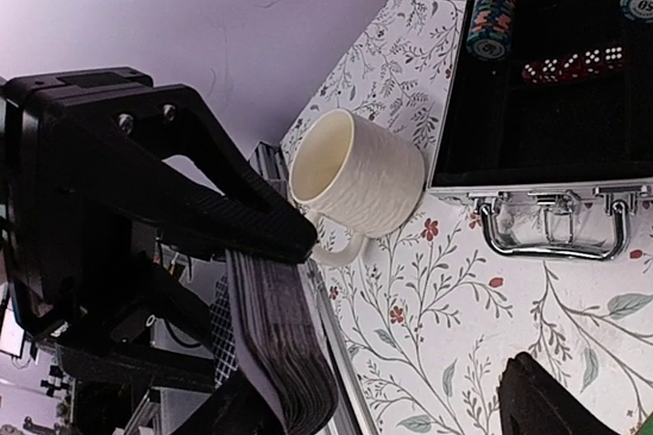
the case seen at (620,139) approach depth from the gripper tips:
6.0 inches.
finger alignment to the case:
Right by 5.9 inches / up by 0.3 inches.
